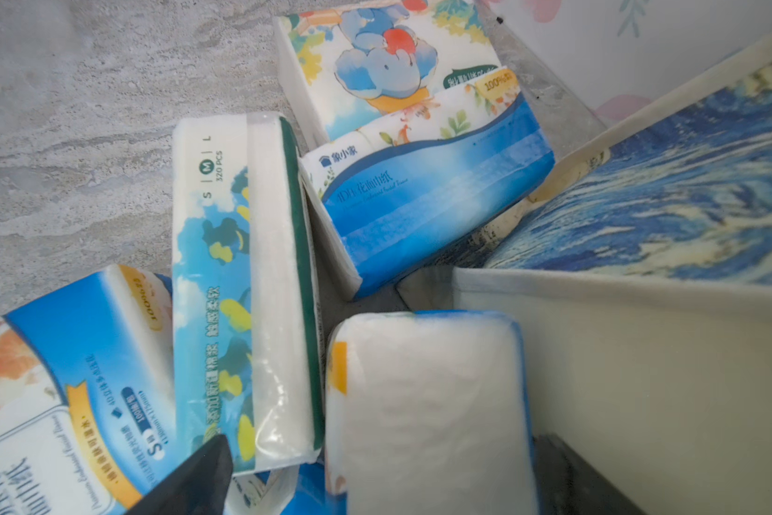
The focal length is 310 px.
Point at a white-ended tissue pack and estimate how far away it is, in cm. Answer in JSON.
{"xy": [430, 477], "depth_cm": 9.2}
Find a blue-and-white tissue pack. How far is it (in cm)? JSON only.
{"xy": [427, 171], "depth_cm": 16.1}
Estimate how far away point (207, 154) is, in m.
0.14
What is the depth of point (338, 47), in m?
0.20
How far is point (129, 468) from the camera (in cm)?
13.3
